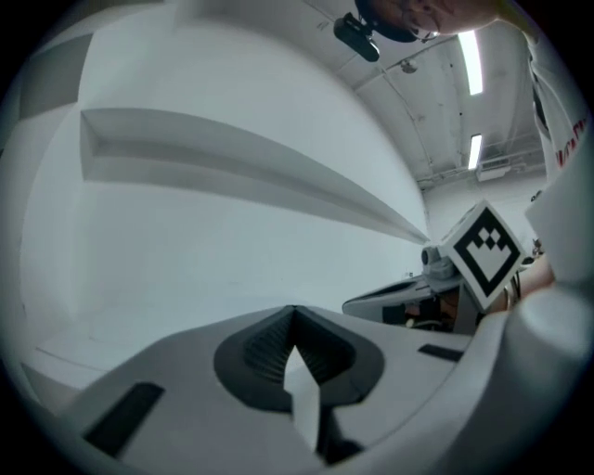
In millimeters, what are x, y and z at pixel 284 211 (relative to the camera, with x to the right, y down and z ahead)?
(-49, -111, 574)

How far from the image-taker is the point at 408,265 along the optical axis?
1665mm

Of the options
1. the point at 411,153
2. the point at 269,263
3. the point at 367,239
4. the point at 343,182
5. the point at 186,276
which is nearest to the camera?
the point at 186,276

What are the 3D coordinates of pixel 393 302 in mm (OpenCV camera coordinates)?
(89, 59, 106)

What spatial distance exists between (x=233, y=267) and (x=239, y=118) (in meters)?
0.462

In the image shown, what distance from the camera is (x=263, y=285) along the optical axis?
475 millimetres

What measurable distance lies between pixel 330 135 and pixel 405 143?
2.517 metres

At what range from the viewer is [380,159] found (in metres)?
1.009

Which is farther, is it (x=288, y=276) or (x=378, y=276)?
(x=378, y=276)

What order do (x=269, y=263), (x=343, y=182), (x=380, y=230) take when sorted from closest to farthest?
(x=269, y=263) < (x=343, y=182) < (x=380, y=230)

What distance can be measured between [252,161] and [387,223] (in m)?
1.367

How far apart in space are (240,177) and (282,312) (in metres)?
0.511

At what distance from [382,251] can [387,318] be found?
121.3cm

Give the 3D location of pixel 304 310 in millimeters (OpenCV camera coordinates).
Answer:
(6, 55, 98)

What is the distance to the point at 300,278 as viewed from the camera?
57.0 cm

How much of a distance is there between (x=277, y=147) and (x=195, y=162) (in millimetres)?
288

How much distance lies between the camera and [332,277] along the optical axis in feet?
2.252

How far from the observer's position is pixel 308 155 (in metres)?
0.463

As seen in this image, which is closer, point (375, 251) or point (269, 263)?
point (269, 263)

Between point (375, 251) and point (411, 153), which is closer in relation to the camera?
point (375, 251)

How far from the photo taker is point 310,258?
24.40 inches

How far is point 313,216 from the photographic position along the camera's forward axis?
666 millimetres

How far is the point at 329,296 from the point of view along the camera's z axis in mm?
657
